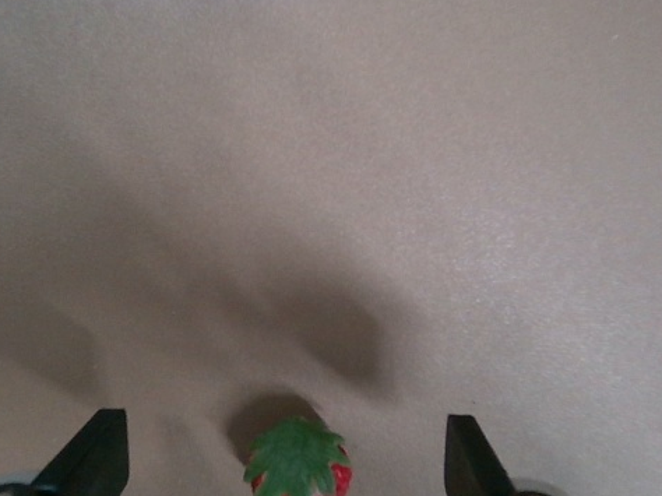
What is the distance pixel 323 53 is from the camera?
153mm

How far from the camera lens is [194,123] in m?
0.154

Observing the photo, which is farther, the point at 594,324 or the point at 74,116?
the point at 594,324

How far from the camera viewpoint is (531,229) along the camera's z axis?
0.168m

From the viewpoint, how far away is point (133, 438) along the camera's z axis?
0.171 metres

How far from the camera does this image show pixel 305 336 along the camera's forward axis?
0.554 ft

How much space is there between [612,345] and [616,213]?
4.4 centimetres

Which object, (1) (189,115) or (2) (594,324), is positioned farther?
(2) (594,324)

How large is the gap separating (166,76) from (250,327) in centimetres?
7.8

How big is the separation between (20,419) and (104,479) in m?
0.051

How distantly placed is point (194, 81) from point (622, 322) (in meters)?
0.153

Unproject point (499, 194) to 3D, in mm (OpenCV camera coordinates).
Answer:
(51, -16, 165)

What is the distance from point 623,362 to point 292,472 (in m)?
0.113

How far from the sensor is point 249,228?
161mm

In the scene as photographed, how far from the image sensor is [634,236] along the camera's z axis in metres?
0.171

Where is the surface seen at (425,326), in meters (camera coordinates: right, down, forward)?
(0.030, 0.025, 0.171)

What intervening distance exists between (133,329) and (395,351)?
8.2cm

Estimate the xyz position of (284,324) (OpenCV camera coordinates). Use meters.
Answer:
(-0.015, 0.024, 0.168)

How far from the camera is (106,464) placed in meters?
0.136

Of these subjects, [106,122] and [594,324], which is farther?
[594,324]

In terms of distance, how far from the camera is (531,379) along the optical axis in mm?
178
